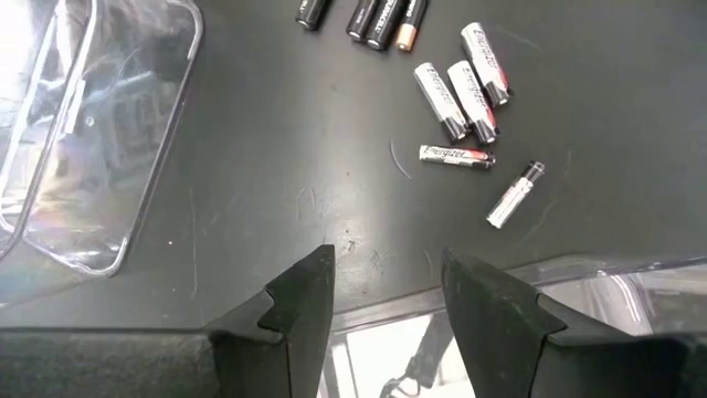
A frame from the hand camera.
gripper-frame up/down to the silvery-white battery seen at (450, 116) - up by 3.1 cm
tool tip to the silvery-white battery seen at (450, 116) along axis - 11.7 cm
the silvery-white battery seen at (450, 116) L/R - right
the dark battery seen at (387, 18) from gripper fingertips - 17.2 cm
